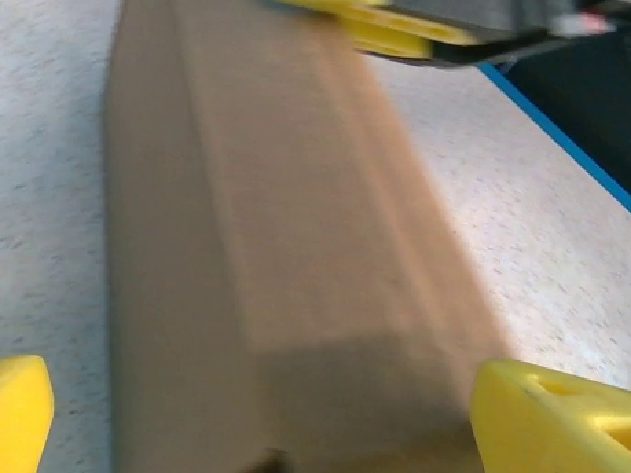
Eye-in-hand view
fingertips to the box at pixel (253, 217) (centimetres) = 5
